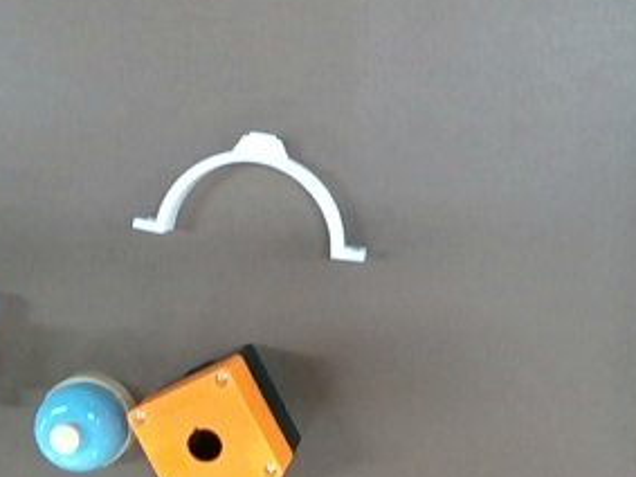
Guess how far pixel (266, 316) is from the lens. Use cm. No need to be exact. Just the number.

60

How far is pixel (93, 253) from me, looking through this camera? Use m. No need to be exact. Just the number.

0.61

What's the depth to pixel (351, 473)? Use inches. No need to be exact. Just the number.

24

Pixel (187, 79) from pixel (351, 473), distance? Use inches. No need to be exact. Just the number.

11

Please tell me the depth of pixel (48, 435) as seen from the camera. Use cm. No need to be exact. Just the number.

59

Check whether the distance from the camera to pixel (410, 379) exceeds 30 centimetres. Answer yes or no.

Yes

